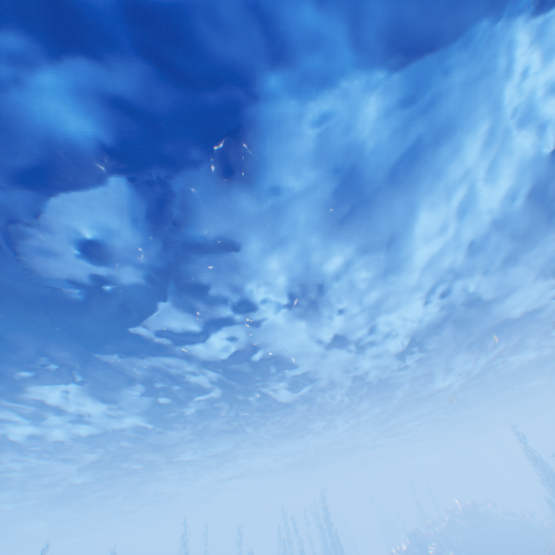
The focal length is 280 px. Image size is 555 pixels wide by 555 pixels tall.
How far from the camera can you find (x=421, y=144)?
7.88 metres

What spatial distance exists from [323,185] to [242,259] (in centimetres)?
368

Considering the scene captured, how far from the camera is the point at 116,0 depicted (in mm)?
4828

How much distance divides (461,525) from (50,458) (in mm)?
39984

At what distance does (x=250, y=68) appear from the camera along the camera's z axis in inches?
231

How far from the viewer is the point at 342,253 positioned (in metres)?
10.5

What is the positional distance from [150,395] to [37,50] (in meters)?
15.7

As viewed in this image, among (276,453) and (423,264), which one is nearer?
(423,264)

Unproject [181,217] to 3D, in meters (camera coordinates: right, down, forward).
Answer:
(-2.79, -1.76, 8.09)

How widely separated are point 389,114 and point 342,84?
156 cm

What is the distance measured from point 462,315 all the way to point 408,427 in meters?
27.8

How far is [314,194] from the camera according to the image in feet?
27.5

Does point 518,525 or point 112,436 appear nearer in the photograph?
point 112,436

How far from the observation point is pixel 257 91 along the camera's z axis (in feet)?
20.3

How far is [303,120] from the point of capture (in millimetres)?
6824

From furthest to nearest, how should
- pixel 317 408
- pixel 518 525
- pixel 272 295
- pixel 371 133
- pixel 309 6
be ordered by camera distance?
pixel 518 525 > pixel 317 408 > pixel 272 295 > pixel 371 133 > pixel 309 6

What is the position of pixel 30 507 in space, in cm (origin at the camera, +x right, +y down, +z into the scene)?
(-2601, 2427, 2925)

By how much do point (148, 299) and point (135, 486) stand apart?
3329 centimetres

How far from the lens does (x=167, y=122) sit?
20.7ft

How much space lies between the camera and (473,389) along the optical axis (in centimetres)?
2900

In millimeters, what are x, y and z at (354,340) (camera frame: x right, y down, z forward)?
(4362, 3574, 15773)

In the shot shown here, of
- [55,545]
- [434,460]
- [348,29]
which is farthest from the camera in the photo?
[434,460]

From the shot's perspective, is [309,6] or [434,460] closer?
[309,6]
